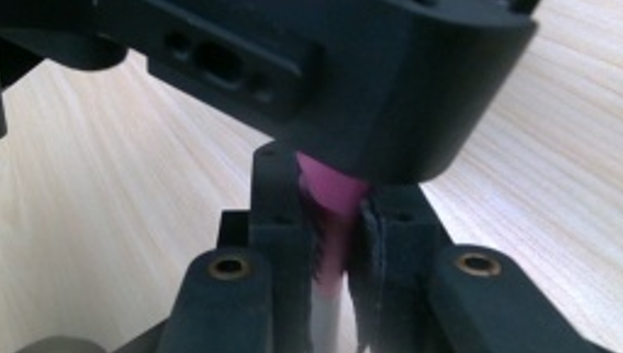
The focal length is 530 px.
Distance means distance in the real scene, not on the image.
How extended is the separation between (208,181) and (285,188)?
0.221 m

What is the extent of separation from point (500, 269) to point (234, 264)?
3.5 cm

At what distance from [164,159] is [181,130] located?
22mm

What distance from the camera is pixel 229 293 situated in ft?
0.213

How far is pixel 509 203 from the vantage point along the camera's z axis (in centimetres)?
23.2

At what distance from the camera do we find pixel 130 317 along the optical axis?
10.53 inches

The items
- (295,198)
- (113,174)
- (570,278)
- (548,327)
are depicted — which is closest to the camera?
(548,327)

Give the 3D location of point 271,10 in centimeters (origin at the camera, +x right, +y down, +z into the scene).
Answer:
(-0.5, -1.8, 5.8)

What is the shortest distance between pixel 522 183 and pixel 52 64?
0.390 meters

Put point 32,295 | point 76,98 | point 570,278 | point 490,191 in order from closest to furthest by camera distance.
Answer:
point 570,278 < point 490,191 < point 32,295 < point 76,98

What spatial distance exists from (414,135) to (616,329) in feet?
0.572

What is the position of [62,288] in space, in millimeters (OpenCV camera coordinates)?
(-143, 64, 295)

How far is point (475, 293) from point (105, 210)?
0.948 feet

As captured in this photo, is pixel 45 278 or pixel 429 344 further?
pixel 45 278

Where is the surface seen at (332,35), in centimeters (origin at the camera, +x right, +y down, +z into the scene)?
(0.2, -1.5, 5.7)

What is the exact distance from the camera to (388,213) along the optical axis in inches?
3.15

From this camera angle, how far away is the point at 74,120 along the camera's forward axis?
15.04 inches

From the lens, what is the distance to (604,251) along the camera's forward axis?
20.9 centimetres

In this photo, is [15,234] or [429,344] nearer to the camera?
[429,344]

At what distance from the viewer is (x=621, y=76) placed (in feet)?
0.809

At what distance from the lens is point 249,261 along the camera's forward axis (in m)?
0.071

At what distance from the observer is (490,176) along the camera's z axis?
242 mm

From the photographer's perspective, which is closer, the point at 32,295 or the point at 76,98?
the point at 32,295
